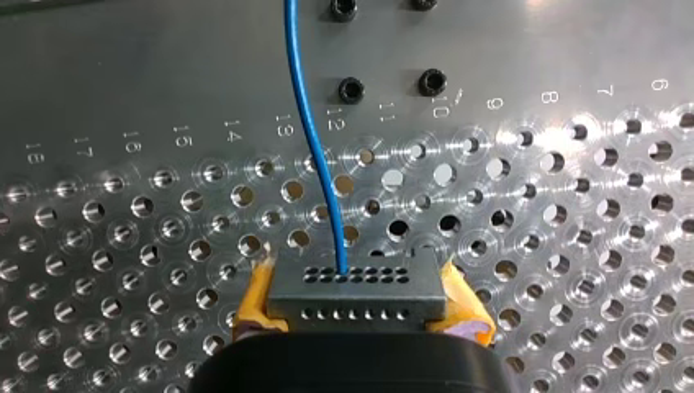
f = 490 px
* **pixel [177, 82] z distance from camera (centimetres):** 19
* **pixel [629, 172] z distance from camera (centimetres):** 19
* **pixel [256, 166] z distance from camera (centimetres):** 19
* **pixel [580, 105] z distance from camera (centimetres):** 18
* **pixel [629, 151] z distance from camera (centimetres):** 19
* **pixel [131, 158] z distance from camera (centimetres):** 19
